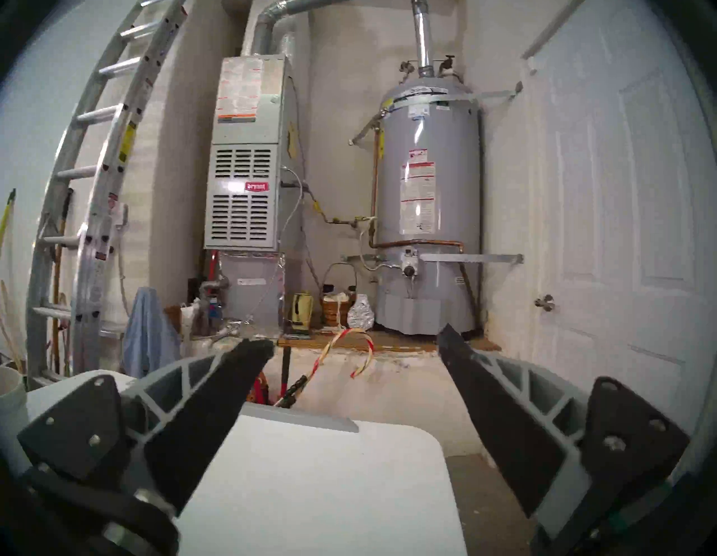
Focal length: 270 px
I'd like to know which is nearer the camera: the spot at column 96, row 263 or the spot at column 492, row 287.
Answer:
The spot at column 96, row 263.
how much farther is the spot at column 202, row 200 compared to the spot at column 305, row 535
[centimetres]
Answer:
Approximately 152 cm.
Give the depth of the spot at column 248, row 224 relative to the camera. [centimetres]
Answer:
Approximately 127 cm.
depth from camera for the spot at column 357, row 351
[centimetres]
Answer:
Approximately 128 cm.
Tell me the distance from the viewpoint to the spot at column 518, row 180. [centimetres]
Answer:
Approximately 125 cm.
